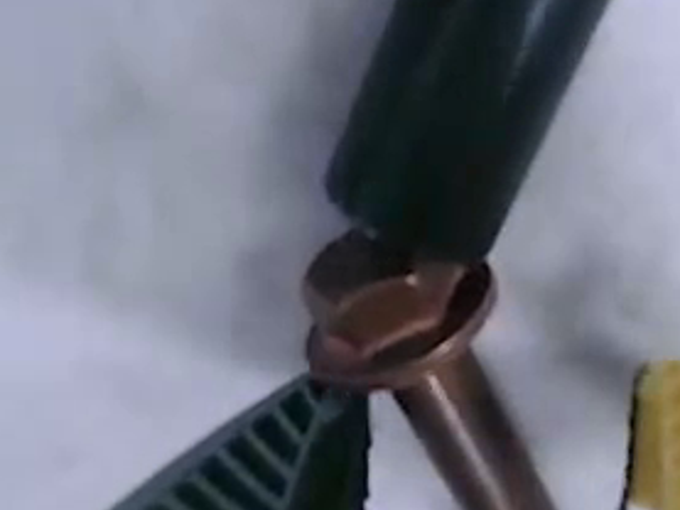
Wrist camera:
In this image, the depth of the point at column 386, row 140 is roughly 10.5 cm.
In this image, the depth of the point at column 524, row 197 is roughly 12.1 cm.
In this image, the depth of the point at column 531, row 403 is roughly 13.4 cm.
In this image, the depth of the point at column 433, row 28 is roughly 10.0 cm.
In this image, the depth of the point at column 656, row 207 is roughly 12.1 cm.
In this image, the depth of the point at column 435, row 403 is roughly 12.0 cm.
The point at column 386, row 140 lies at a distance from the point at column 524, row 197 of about 2.3 cm.
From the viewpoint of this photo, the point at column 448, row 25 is 9.9 cm away.
